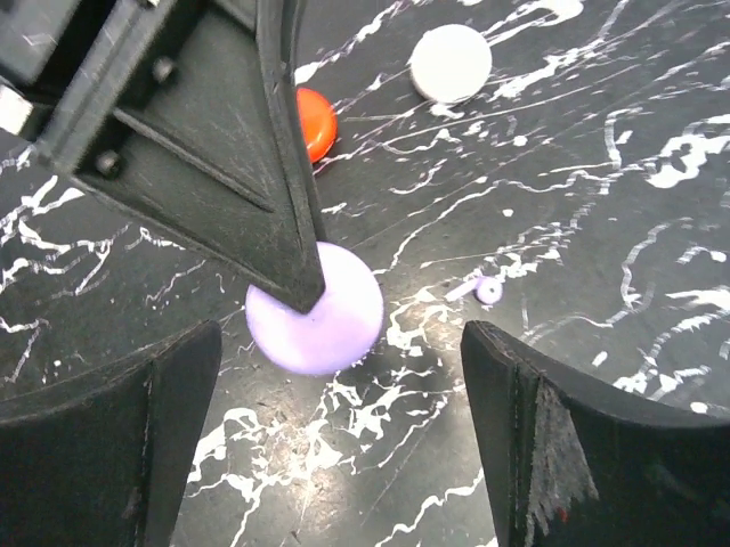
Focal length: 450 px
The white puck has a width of 49mm.
